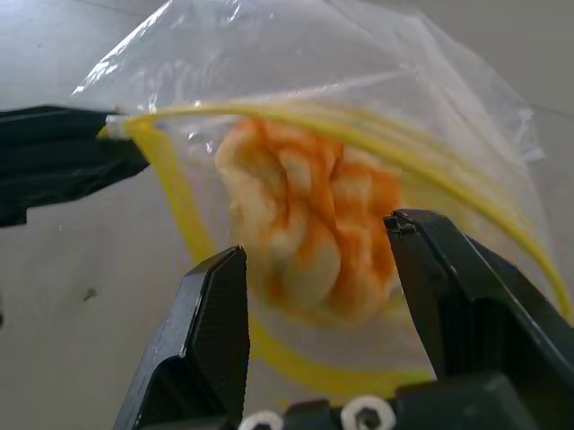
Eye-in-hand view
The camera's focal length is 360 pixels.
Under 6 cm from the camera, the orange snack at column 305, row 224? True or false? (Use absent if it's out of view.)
False.
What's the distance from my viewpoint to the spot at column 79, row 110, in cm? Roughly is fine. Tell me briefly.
Depth: 12 cm.
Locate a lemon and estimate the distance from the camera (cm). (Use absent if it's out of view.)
absent
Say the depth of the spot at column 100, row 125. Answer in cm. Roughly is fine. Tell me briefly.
Somewhere near 12 cm.
